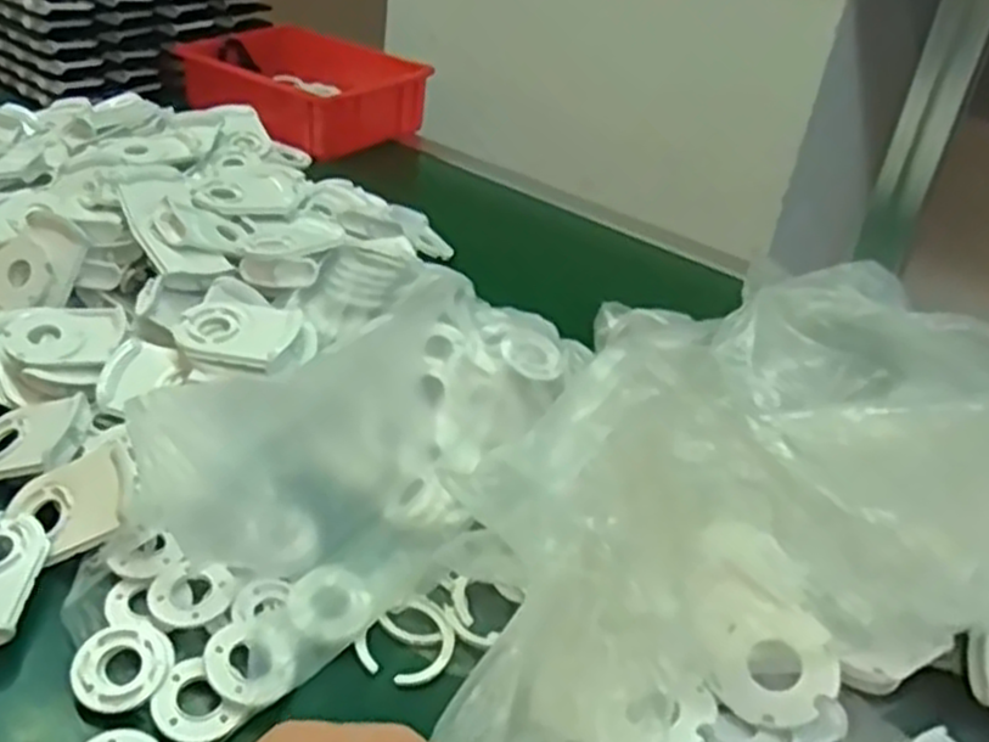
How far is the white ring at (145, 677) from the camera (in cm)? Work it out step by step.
Edge pixels: (71, 665), (172, 665)
Physical size ≈ 4.9 cm
Apparent size = 172 − 71 = 101 px
Focal length ≈ 900 px
Depth = focal length × physical size ÷ apparent size = 900 × 4.9 ÷ 101 = 43.7 cm
